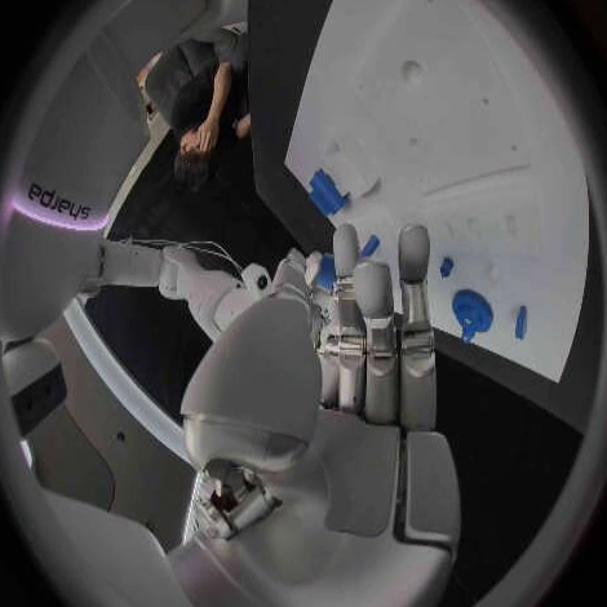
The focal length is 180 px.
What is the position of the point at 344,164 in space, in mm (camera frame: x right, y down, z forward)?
(51, -140, 193)

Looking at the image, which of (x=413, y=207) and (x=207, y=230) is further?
(x=207, y=230)

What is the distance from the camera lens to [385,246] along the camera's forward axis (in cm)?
25.6

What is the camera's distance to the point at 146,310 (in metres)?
0.958

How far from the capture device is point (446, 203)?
12.5cm

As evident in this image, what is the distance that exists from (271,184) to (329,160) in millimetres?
319

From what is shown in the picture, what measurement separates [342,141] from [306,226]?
0.341 meters

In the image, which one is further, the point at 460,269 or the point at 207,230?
the point at 207,230

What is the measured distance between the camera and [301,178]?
30.6 cm

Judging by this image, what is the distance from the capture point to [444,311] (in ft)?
0.780

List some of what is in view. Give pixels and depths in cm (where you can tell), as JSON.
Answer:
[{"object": "task board", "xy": [510, 114]}, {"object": "dark desk", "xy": [271, 114], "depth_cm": 22.9}]

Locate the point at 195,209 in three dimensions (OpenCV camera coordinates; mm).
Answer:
(-782, -545, 1077)

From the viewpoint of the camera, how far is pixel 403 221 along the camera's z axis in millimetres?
190

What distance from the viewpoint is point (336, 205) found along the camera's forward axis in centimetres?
24.2

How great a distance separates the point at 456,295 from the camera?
0.608 ft

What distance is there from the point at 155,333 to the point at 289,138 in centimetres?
130.6

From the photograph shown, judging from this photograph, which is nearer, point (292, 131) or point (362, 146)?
point (362, 146)

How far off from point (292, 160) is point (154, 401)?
1462 mm
